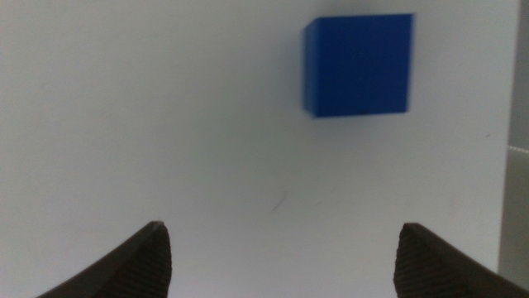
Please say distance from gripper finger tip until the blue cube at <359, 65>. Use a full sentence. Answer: The gap from the gripper tips to the blue cube at <359, 65> is around 12.1 cm.
